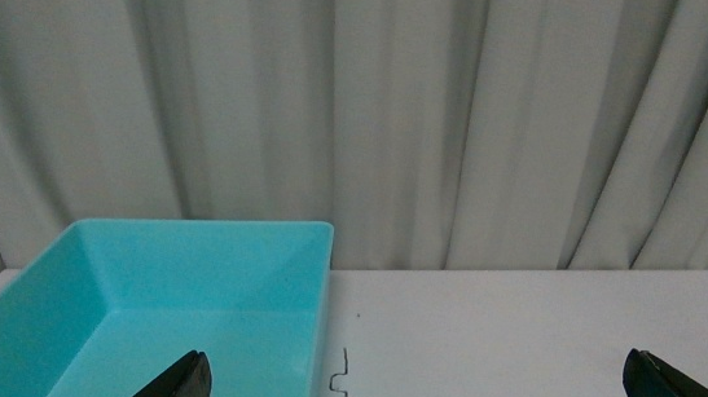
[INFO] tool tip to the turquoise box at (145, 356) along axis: 27.7 cm
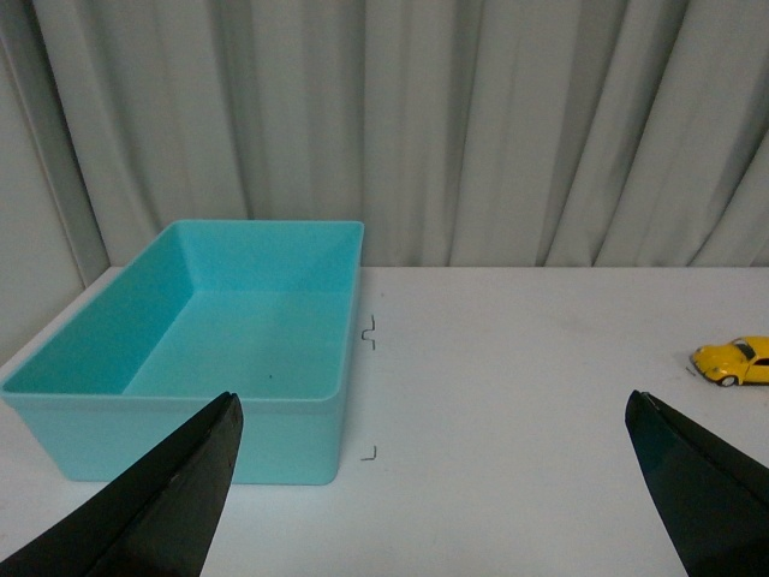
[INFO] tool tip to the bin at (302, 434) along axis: 16.5 cm
